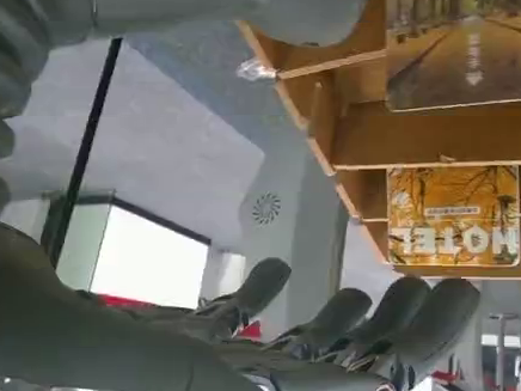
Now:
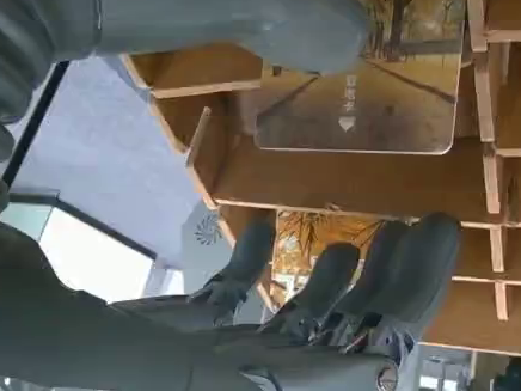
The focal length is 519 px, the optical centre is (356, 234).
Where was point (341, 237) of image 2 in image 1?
[450, 188]
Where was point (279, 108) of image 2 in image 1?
[407, 72]
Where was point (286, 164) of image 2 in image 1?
[396, 126]
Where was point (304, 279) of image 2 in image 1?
[420, 230]
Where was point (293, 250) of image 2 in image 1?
[406, 205]
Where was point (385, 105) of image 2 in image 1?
[508, 58]
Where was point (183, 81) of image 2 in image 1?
[307, 61]
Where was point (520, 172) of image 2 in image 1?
out of view
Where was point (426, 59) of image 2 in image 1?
out of view
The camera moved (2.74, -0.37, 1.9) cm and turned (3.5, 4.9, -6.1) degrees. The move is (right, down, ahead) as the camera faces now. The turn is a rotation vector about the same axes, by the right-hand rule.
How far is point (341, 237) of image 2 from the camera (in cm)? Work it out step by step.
In image 1: (450, 188)
Lens distortion: small
With the camera's turn undone = (450, 188) rotated by (-3.5, -4.9, 6.1) degrees = (407, 228)
Shift in x = 407 - 341 = 66 px
Pixels from centre = 407 - 356 = 51 px
Depth = (focal length * move right - pixels from centre * move ahead) / shift = (519 * 2.74 - 51 * 1.9) / 66 = (1422.06 - 96.9) / 66 = 1325.16 / 66 = 20.1 cm
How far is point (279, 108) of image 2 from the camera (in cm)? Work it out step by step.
In image 1: (407, 72)
Lens distortion: small
With the camera's turn undone = (407, 72) rotated by (-3.5, -4.9, 6.1) degrees = (377, 111)
Shift in x = 377 - 279 = 98 px
Pixels from centre = 377 - 356 = 21 px
Depth = (focal length * move right - pixels from centre * move ahead) / shift = (519 * 2.74 - 21 * 1.9) / 98 = (1422.06 - 39.9) / 98 = 1382.16 / 98 = 14.1 cm
